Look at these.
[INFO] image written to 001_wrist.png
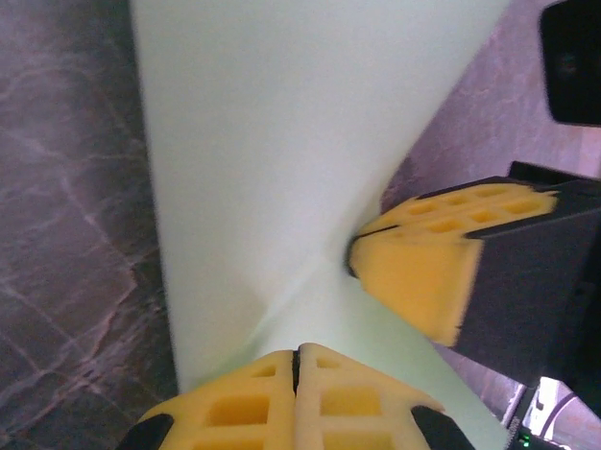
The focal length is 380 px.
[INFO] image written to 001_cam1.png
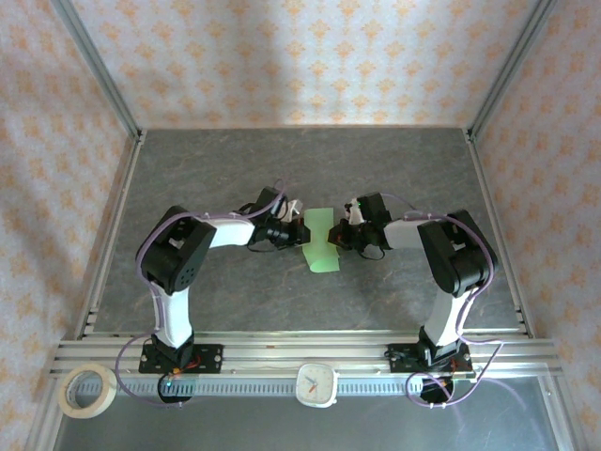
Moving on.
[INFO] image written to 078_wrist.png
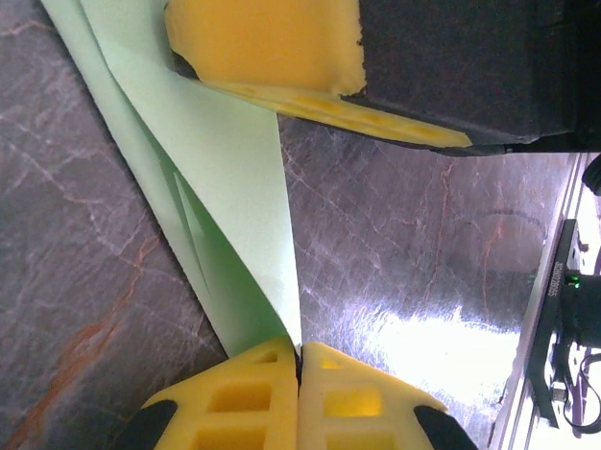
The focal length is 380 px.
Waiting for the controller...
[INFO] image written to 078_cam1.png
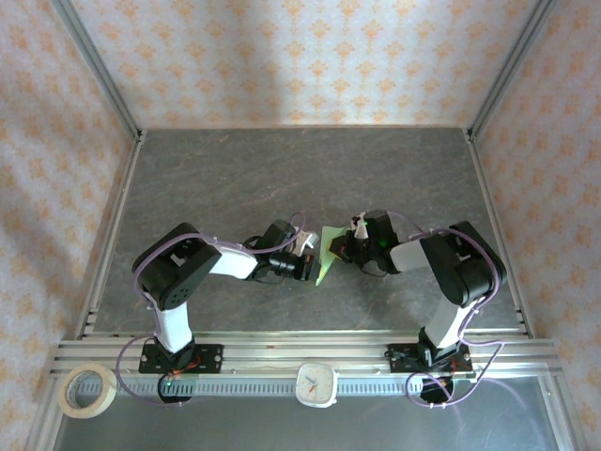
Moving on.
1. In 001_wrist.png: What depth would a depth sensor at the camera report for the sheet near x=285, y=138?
The sheet near x=285, y=138 sits about 10.1 cm away.
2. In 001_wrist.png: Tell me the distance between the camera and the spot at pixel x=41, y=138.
Around 6.1 cm.
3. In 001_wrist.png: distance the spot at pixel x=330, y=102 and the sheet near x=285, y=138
Estimated: 2.2 cm.
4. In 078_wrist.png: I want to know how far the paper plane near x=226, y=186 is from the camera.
8.5 cm, roughly.
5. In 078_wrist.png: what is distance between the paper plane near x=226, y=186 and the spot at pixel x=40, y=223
Roughly 3.6 cm in a straight line.
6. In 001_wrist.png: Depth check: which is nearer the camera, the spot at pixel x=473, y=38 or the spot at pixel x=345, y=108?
The spot at pixel x=345, y=108, it seems.
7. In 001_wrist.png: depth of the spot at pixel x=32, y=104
Estimated at 6.0 cm.
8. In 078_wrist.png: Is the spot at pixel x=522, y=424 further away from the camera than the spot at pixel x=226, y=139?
yes
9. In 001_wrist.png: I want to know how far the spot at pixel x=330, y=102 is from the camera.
It's about 11.3 cm away.
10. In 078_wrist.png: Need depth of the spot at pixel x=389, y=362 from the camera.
It's about 13.7 cm away.
